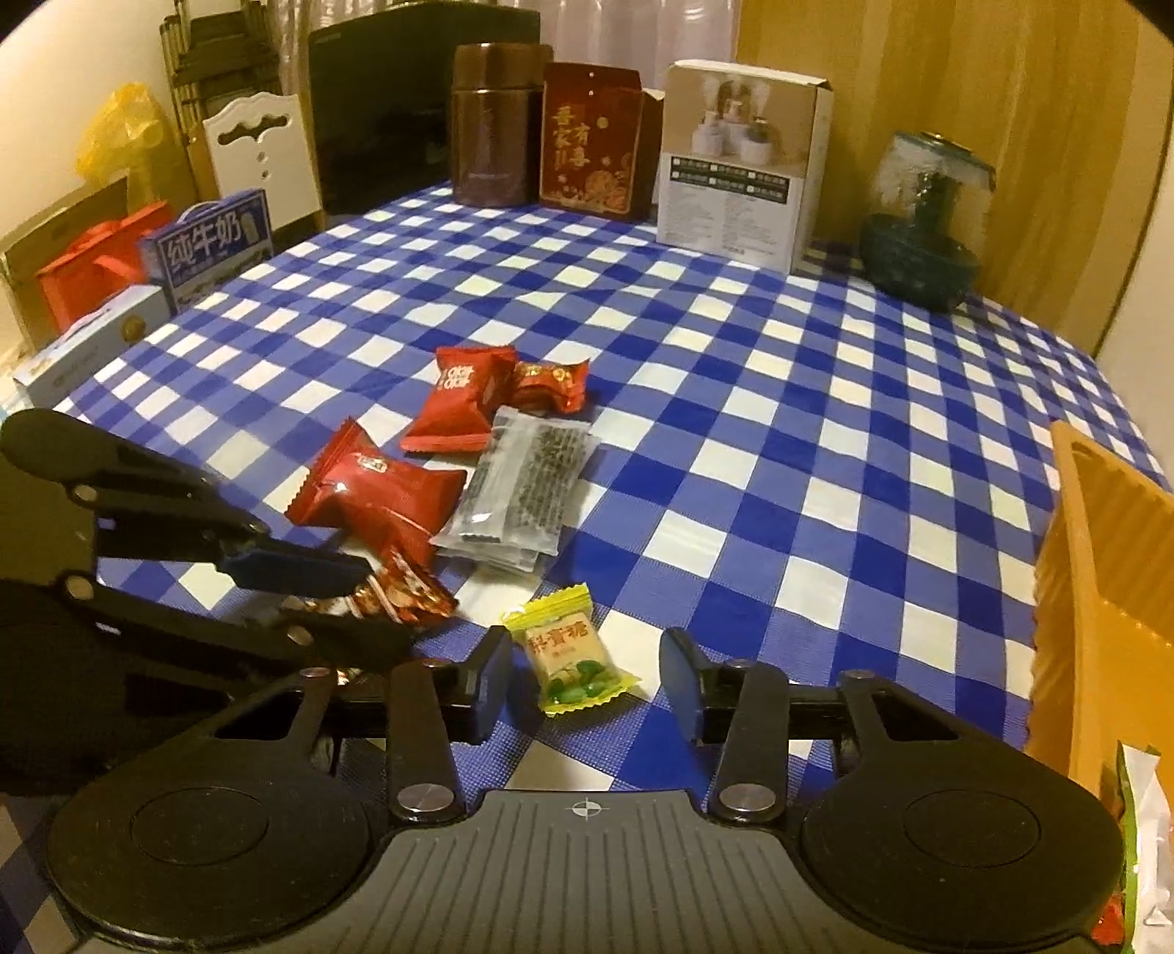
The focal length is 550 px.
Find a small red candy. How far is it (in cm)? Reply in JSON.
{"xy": [551, 382], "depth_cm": 27.4}
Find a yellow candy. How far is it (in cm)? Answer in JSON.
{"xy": [569, 657], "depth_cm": 16.8}
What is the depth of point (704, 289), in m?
0.40
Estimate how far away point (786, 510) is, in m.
0.23
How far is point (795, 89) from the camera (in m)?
0.33
